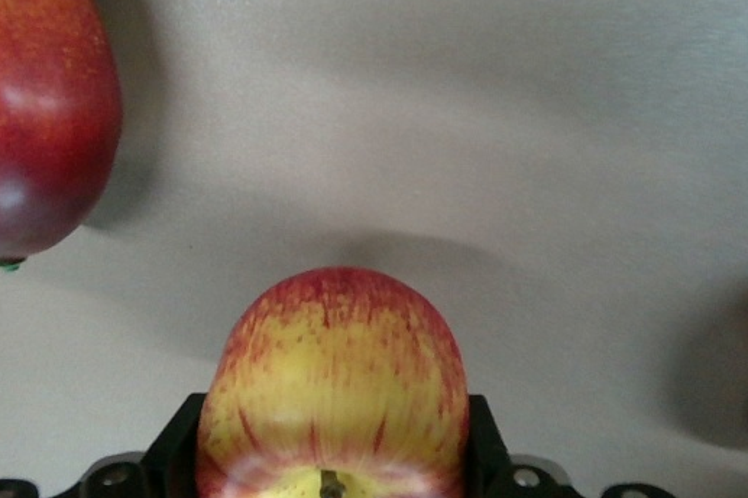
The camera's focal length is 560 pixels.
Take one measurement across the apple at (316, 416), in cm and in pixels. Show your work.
Physical size ≈ 6.2 cm
Edge pixels: (200, 416), (468, 416)
Size in pixels = 468 − 200 = 268 px
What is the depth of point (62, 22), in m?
0.132
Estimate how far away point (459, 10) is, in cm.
15.9
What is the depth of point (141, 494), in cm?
10.5
